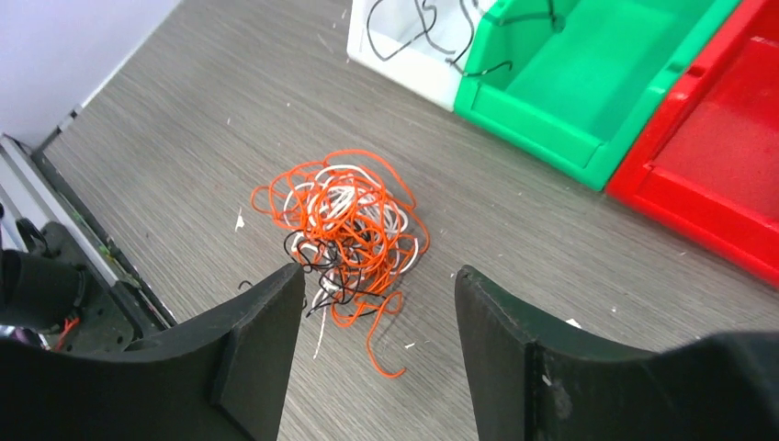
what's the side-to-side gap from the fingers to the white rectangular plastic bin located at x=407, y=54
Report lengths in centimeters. right: 2.2 centimeters
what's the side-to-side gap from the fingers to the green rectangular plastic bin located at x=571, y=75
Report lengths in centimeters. right: 15.2 centimeters
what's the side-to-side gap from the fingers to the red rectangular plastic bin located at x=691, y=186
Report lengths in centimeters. right: 17.3 centimeters
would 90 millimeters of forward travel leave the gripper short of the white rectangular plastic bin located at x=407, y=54 yes
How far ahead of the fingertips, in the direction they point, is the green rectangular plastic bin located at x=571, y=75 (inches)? 8.2 inches
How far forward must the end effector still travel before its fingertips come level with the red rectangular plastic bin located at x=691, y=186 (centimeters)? 7.4 centimeters
